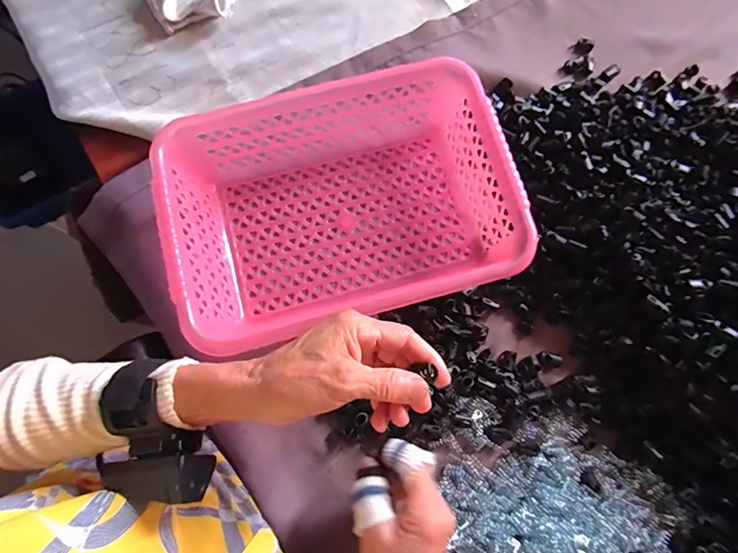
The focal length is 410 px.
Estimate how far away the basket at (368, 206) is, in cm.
39.8
